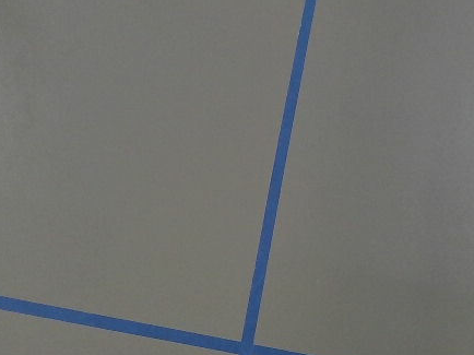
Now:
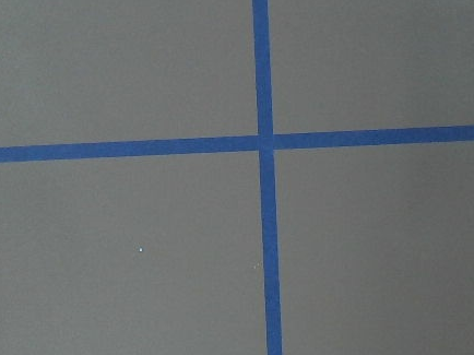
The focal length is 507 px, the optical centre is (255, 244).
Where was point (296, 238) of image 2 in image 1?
out of view
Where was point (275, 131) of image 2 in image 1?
[255, 342]
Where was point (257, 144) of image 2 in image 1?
[238, 349]
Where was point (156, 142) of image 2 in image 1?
[157, 324]
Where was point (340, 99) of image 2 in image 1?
[310, 326]
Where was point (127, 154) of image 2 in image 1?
[130, 328]
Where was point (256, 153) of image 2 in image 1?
out of view
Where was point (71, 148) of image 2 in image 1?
[85, 311]
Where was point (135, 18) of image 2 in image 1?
[168, 223]
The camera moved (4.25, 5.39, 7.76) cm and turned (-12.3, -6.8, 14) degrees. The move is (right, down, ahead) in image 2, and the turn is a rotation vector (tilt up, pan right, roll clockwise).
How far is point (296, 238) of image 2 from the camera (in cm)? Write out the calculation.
Match in image 1: out of view, so can't triangulate
Estimated depth ≈ 33.6 cm
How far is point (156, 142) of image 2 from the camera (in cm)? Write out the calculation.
Match in image 1: (157, 324)
Lens distortion: small
Without the rotation = (157, 324) rotated by (12.3, 6.8, -14) degrees = (227, 229)
Disparity in y = 229 − 142 = 87 px
Pixels from centre = 229 − 244 = -15 px
Depth = (focal length × move down − pixels from centre × move ahead) ÷ disparity = (507 × 5.39 − (-15) × 7.76) ÷ 87 = (2732.73 − (-116.4)) ÷ 87 = 2849.13 ÷ 87 = 32.7 cm
